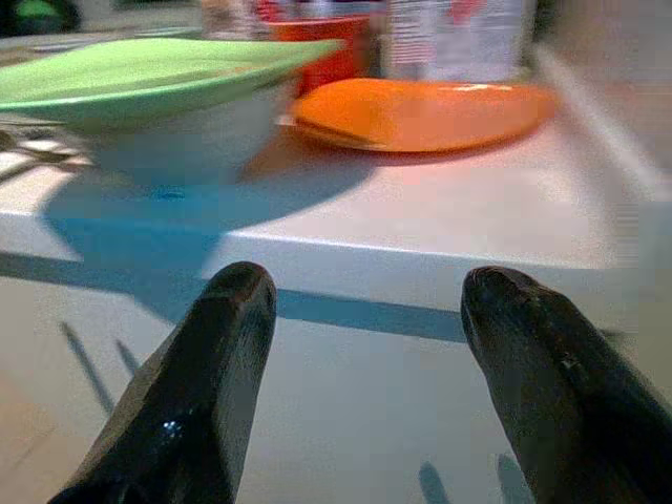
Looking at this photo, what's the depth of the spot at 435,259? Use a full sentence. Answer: From the viewpoint of this photo, the spot at 435,259 is 7.3 in away.
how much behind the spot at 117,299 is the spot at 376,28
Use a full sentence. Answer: Compared with the spot at 117,299, the spot at 376,28 is farther from the lens by 6.0 in.
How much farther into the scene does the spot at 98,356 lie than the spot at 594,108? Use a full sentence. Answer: The distance from the camera to the spot at 98,356 exceeds that to the spot at 594,108 by 4.5 in.
